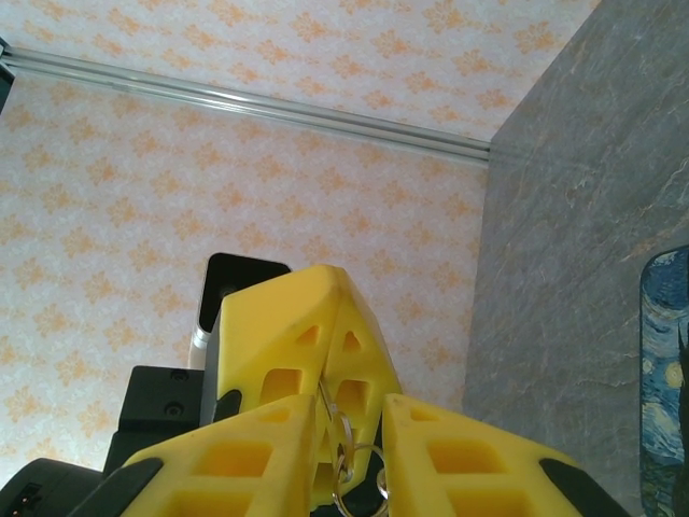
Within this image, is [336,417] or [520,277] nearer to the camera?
[336,417]

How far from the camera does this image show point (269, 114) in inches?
32.13

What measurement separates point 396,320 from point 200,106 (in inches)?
22.04

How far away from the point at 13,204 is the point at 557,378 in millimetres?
913

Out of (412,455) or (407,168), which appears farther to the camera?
(407,168)

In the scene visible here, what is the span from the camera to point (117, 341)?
28.42 inches

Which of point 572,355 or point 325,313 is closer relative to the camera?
point 325,313

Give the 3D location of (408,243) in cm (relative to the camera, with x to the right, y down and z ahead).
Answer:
(11.2, -2.1, 79.5)

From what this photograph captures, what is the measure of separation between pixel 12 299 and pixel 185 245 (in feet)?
1.007

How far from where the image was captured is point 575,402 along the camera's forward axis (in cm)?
37.6

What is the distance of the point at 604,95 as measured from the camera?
424 mm

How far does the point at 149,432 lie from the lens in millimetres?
141

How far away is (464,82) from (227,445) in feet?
2.296

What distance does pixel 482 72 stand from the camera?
636 millimetres

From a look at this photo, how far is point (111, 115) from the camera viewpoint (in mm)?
806

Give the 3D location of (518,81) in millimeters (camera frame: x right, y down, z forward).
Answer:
(258, -264, 635)

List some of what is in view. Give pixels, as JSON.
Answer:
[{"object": "key ring", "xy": [347, 447]}]

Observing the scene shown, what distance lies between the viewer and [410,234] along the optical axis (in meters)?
0.799
